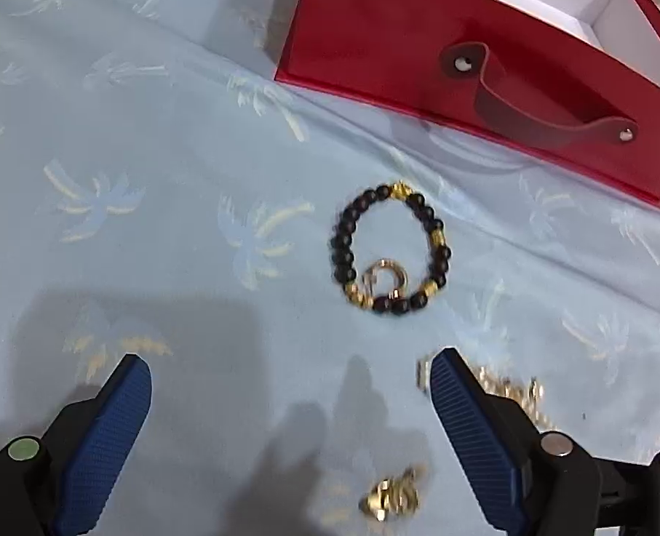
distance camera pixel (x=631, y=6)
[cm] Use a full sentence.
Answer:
The distance from the camera to pixel (x=631, y=6) is 32.4 centimeters.
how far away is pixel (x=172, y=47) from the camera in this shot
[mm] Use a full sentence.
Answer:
The distance between the lens and pixel (x=172, y=47) is 237 millimeters.
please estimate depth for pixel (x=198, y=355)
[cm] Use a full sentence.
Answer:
The z-distance from the camera to pixel (x=198, y=355) is 15.5 centimeters.
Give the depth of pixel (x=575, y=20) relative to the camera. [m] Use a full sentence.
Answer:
From where the picture was taken, pixel (x=575, y=20) is about 0.387 meters away.
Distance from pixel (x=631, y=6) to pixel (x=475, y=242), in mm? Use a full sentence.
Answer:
The vector from pixel (x=475, y=242) to pixel (x=631, y=6) has a length of 365 millimeters.
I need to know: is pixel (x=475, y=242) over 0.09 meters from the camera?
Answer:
Yes
